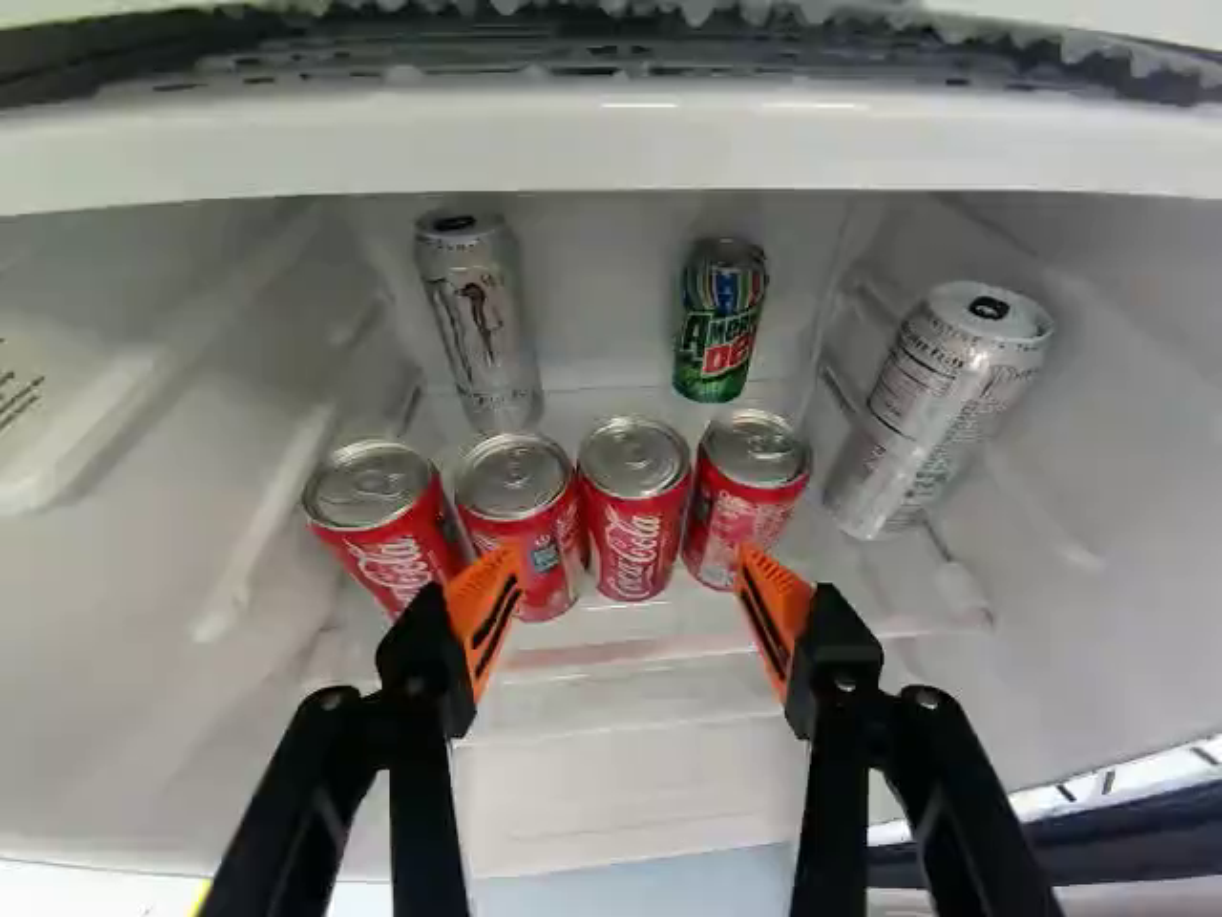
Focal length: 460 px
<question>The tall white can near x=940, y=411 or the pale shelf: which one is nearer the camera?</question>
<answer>Going with the tall white can.</answer>
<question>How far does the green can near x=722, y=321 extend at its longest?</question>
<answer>12.7 cm or so.</answer>
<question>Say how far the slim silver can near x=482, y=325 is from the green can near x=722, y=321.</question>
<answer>approx 17.4 cm</answer>
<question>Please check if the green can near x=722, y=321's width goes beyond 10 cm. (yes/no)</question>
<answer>no</answer>
